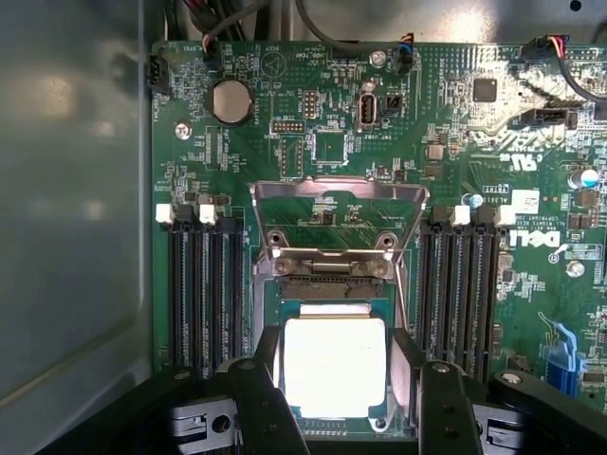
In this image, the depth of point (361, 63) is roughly 0.178 meters.
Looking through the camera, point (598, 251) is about 0.181 meters away.
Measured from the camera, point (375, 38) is 0.190 meters away.
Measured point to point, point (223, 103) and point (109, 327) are 0.112 meters apart.
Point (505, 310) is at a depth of 0.185 meters.
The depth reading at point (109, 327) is 0.157 meters.
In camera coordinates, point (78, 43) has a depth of 0.130 meters.
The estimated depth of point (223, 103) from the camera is 0.177 meters.
